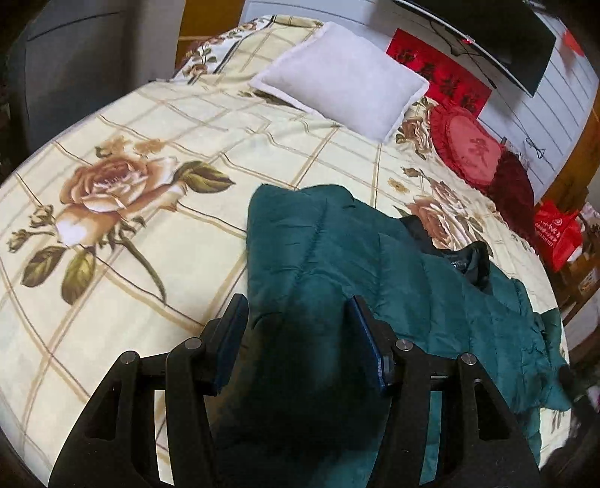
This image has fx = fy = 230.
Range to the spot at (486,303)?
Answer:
Its depth is about 0.174 m.
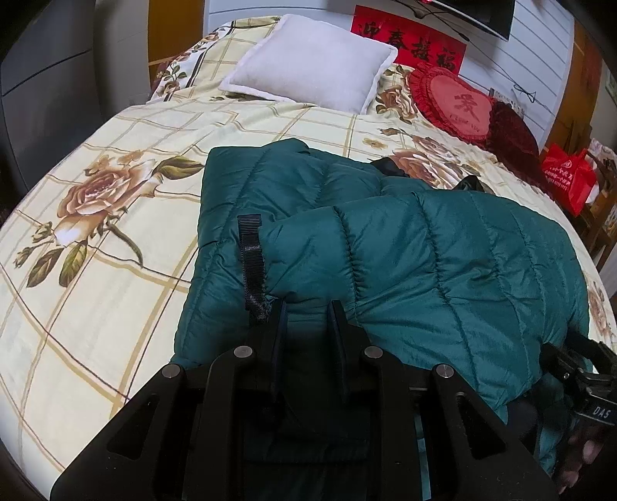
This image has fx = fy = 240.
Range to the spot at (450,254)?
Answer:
Its depth is about 0.112 m.
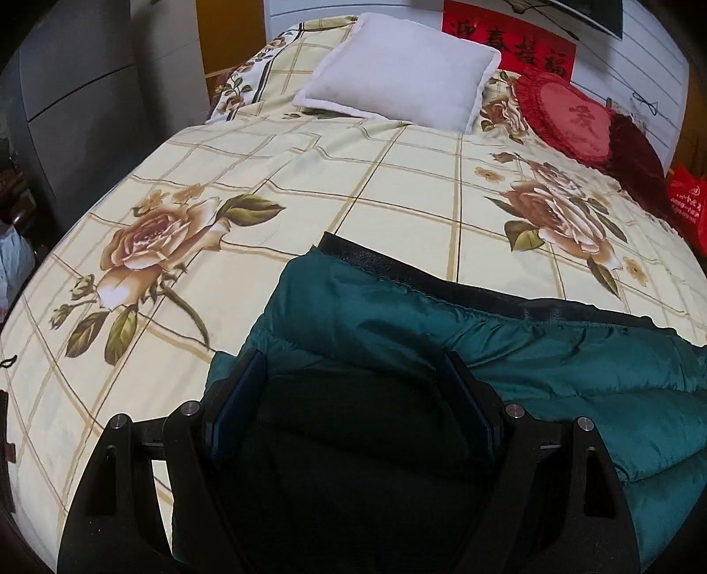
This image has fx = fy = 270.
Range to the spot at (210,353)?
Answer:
Its depth is about 0.159 m.
